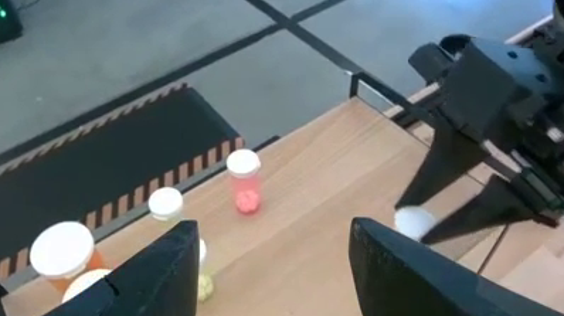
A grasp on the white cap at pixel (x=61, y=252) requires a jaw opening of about 47 millimeters.
